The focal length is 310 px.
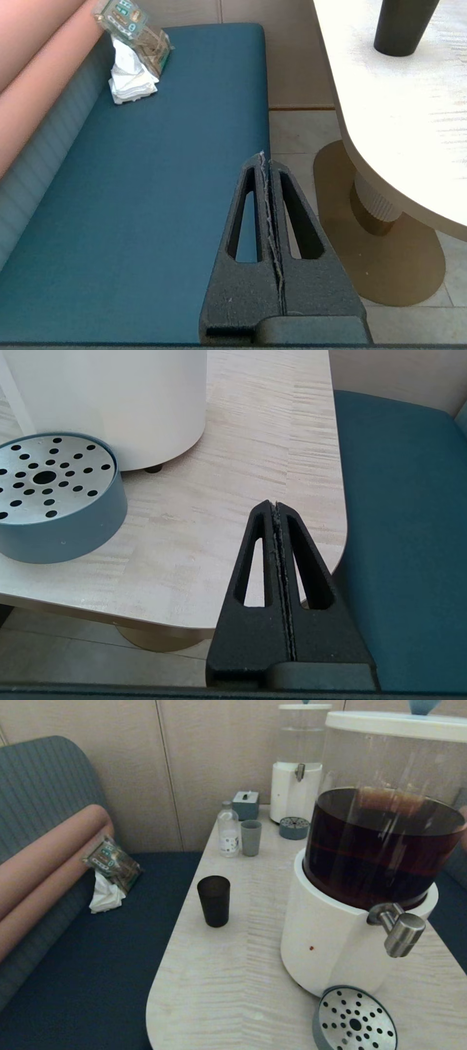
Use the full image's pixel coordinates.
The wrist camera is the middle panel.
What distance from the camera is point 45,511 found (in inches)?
9.39

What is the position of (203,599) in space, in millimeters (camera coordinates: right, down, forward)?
(-23, 59, 245)

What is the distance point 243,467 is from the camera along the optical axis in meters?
0.36

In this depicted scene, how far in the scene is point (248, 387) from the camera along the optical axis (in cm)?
50.2

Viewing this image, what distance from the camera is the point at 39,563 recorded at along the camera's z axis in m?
0.26

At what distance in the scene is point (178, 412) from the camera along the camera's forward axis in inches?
12.35

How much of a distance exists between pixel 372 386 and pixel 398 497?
0.62 m

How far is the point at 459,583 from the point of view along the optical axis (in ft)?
1.97

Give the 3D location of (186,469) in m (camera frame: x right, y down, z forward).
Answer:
(-0.052, -0.063, 0.354)

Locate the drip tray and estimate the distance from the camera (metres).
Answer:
(41, 496), 0.251 metres

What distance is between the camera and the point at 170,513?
1.005 ft

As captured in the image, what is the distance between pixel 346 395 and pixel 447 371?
1.218 feet

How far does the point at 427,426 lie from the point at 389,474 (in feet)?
1.12

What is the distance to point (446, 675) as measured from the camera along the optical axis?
0.48 meters

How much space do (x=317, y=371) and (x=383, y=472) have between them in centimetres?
38.6

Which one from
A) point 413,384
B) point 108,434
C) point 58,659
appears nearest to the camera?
point 108,434

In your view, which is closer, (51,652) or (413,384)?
(51,652)

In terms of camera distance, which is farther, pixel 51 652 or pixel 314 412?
pixel 51 652
